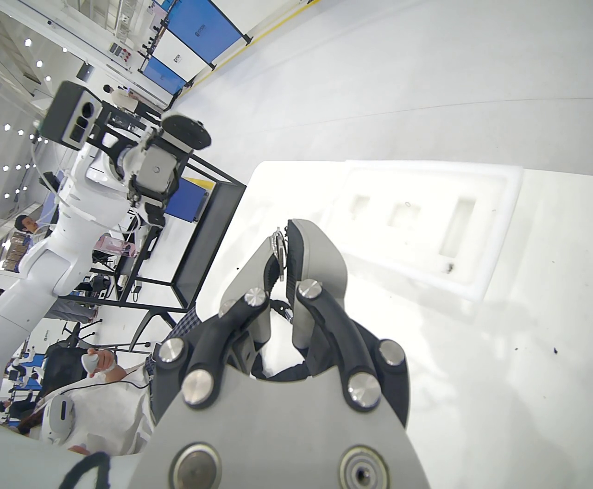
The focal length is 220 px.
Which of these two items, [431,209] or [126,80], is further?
[126,80]

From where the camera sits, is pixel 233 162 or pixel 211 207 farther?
pixel 233 162

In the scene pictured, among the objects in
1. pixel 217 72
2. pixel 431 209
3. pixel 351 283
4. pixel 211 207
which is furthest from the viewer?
pixel 217 72

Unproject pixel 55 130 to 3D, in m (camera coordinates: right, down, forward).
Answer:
(-0.249, -0.109, 0.214)

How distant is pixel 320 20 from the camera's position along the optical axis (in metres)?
2.085

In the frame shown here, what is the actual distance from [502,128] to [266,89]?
2183 mm

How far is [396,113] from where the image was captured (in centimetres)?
118.8

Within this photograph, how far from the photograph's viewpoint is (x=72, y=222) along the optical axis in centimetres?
39.3

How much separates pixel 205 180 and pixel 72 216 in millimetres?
2223

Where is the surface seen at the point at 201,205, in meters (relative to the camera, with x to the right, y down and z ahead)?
(-0.947, -0.298, 2.331)

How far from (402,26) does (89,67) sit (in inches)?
239.89

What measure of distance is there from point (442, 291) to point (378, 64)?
163.4 centimetres

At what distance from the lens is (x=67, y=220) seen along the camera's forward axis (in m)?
0.389

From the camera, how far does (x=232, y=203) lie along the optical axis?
1250 mm

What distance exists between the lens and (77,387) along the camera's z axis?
731 millimetres

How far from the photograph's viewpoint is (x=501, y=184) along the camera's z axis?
0.303 metres

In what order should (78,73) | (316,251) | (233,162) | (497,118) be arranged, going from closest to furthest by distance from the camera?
(316,251), (497,118), (233,162), (78,73)

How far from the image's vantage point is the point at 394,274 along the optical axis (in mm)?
392

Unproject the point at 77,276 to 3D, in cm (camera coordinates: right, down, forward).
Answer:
(-46.6, 9.3, 45.8)

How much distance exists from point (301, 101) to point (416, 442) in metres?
2.066

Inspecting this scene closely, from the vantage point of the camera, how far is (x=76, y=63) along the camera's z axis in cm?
415.8

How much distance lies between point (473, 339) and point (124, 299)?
126.5cm

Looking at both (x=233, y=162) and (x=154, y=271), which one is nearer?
(x=233, y=162)
